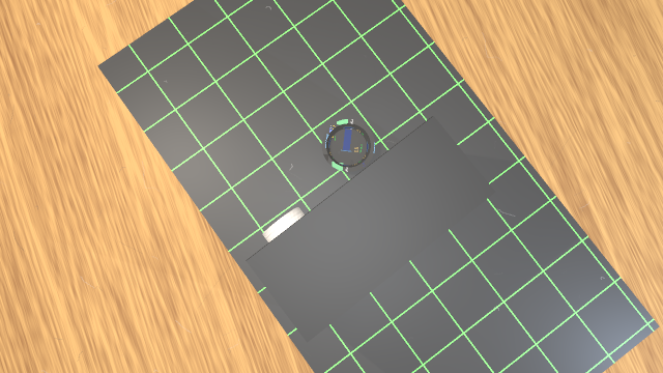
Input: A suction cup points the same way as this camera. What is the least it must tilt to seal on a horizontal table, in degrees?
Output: ~6°.
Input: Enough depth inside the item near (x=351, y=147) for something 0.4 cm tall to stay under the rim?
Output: Yes.
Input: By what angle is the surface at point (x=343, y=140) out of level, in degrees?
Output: ~0°.
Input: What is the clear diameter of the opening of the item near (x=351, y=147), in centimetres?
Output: ~4.6 cm.
